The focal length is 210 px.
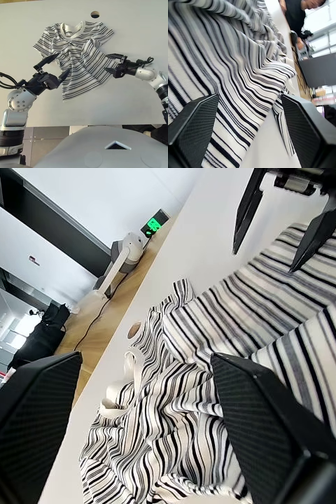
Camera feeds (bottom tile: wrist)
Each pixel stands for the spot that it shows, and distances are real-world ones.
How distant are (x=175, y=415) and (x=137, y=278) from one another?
559mm

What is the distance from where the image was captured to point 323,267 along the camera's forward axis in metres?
0.199

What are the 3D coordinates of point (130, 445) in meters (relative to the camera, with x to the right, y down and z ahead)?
(-0.047, 0.137, 0.254)

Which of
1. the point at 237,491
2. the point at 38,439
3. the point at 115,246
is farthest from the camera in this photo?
the point at 115,246

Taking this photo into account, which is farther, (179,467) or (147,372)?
(147,372)

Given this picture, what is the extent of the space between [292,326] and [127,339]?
0.333 meters

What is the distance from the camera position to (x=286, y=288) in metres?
0.217

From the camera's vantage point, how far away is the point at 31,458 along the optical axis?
5.8 cm

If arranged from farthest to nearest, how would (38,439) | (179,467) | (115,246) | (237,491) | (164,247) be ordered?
(115,246), (164,247), (179,467), (237,491), (38,439)

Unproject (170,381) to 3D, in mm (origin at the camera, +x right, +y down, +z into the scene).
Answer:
(3, 57, 258)

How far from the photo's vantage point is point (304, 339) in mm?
167

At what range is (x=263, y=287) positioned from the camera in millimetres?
240

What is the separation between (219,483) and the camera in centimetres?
15.8

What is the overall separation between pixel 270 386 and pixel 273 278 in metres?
0.202

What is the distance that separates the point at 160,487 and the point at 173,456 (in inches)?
1.18

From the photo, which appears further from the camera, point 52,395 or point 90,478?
point 90,478

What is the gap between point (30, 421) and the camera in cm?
5.8

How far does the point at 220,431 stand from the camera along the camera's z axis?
0.180 meters

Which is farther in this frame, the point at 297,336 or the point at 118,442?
the point at 118,442

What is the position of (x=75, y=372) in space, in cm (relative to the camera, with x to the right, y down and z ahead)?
(-4.2, 1.6, 9.1)

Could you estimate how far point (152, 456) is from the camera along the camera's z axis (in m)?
0.214

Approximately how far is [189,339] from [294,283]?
11.9 cm

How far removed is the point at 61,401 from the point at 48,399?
0.010 meters
